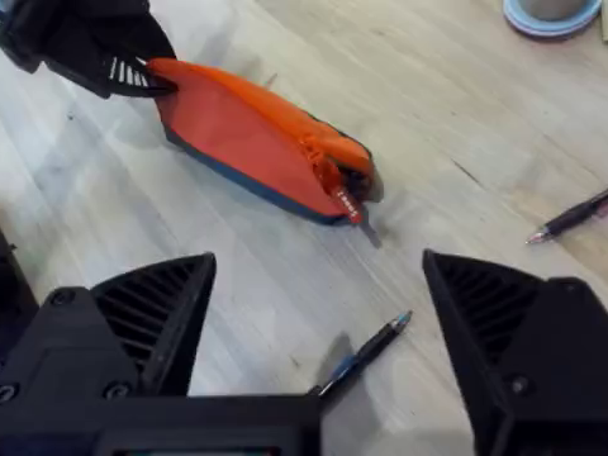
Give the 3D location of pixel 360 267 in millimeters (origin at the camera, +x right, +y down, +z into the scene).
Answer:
(47, 33, 385)

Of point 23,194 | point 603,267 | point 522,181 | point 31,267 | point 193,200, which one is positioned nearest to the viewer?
point 603,267

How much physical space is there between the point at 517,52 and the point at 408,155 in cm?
13.5

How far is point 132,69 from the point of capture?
398 millimetres

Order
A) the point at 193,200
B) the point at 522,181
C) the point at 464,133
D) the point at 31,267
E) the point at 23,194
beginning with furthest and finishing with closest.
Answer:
the point at 23,194
the point at 31,267
the point at 193,200
the point at 464,133
the point at 522,181

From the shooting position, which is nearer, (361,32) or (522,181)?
(522,181)

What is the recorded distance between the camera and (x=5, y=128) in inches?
22.40

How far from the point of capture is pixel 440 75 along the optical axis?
1.383 feet

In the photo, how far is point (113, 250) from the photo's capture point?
46.4 cm

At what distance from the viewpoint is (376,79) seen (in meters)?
0.440

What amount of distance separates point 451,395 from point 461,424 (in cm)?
2.0

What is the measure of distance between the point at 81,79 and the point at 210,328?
0.233 m

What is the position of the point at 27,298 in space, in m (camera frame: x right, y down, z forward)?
(-0.275, 0.070, 0.468)

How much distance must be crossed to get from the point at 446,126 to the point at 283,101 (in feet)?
0.482

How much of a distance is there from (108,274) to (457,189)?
0.336m

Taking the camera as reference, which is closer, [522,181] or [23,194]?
[522,181]

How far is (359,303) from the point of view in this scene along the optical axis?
37.5cm

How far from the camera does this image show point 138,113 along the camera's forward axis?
51.5 centimetres

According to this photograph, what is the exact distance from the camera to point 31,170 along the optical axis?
0.533 meters

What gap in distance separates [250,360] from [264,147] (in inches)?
6.94

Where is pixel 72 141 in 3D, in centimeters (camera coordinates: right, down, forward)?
(-26.2, -9.9, 52.9)

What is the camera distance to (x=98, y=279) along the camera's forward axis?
45.8 cm
